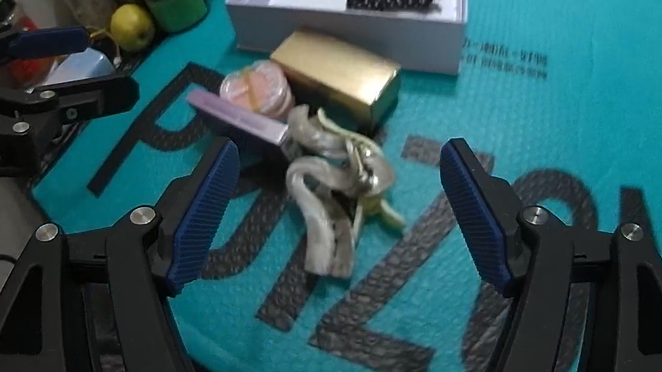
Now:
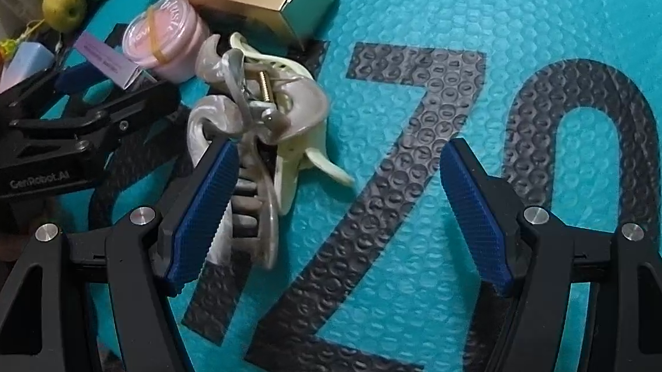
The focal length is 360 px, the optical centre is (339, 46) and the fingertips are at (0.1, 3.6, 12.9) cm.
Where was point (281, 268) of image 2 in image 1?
[348, 279]
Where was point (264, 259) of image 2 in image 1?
[342, 272]
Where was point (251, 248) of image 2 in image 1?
[334, 264]
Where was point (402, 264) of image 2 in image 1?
[429, 281]
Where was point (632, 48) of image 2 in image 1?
[592, 165]
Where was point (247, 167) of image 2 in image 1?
[328, 209]
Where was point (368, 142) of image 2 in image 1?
[412, 202]
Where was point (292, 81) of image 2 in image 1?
[371, 156]
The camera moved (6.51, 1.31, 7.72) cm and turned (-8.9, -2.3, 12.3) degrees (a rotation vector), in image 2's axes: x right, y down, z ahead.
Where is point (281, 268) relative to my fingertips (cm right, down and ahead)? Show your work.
Match in image 1: (348, 279)
Lens distortion: too large to triangulate
Depth by eye ≈ 13.6 cm
Right of the camera ≈ -2.6 cm
Down from the camera ≈ 9.9 cm
From the fingertips = (right, down, depth) − fingertips = (-2.6, 9.9, 13.6) − (0.1, 3.6, 12.9) = (-2.7, 6.3, 0.7) cm
Between the fingers? no
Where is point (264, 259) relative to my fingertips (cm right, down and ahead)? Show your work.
Match in image 1: (342, 272)
Lens distortion: too large to triangulate
Depth by eye ≈ 12.5 cm
Right of the camera ≈ -3.1 cm
Down from the camera ≈ 8.7 cm
From the fingertips = (right, down, depth) − fingertips = (-3.1, 8.7, 12.5) − (0.1, 3.6, 12.9) = (-3.2, 5.1, -0.4) cm
Between the fingers? no
